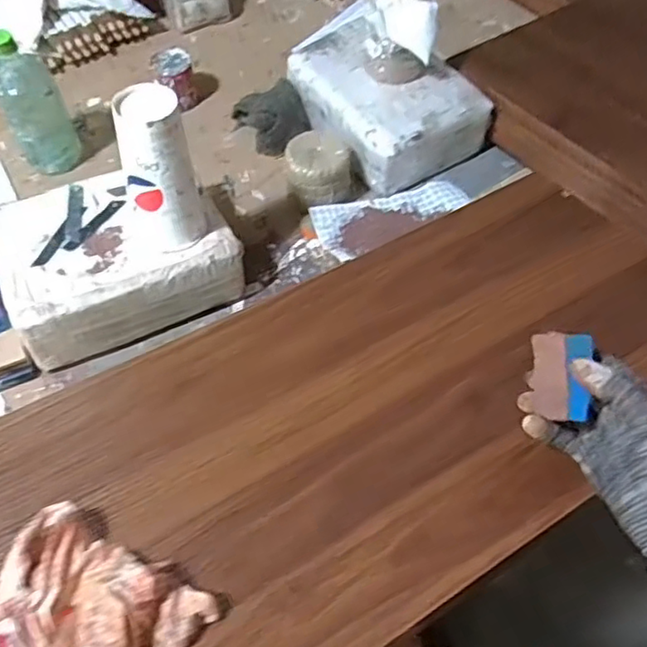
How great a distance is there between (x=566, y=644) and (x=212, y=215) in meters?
0.893

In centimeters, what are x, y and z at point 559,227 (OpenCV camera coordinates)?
(26.8, -10.9, 70.2)

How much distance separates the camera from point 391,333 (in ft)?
2.011

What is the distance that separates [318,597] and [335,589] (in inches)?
0.55

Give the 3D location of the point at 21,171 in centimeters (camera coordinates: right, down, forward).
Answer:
(-46.7, -23.6, 94.7)

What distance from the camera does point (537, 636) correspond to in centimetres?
106.9

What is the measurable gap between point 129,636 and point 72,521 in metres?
0.098

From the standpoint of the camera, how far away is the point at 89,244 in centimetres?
72.4

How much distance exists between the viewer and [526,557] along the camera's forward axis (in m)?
1.061

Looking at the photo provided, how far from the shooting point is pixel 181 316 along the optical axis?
0.756m

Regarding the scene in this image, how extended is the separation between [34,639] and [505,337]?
0.450 meters

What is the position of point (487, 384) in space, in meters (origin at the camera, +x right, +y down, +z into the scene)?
(0.144, 0.053, 0.543)

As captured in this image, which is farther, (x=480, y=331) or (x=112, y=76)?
(x=112, y=76)

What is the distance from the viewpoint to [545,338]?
453 millimetres

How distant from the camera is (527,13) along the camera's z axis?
123.3 centimetres

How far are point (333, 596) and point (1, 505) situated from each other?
283mm

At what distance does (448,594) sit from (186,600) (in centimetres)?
18.8

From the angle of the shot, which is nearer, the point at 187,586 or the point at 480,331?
the point at 187,586

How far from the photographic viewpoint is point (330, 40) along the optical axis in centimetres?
99.5

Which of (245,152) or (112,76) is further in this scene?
(112,76)

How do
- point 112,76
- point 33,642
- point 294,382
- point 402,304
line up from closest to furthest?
point 33,642
point 294,382
point 402,304
point 112,76

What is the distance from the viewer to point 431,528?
48.2 cm

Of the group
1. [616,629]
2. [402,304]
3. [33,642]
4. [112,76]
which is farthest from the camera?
[112,76]
